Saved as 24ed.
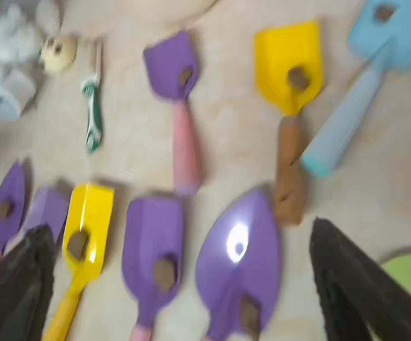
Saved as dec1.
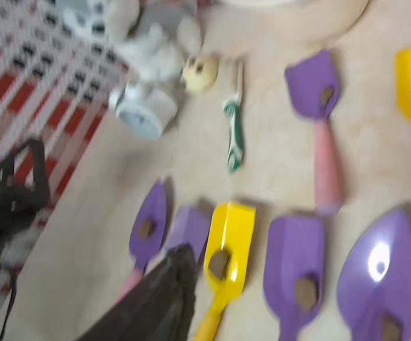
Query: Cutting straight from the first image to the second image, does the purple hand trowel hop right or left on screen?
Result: Right
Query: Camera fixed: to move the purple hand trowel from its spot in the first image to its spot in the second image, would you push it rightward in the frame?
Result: Yes
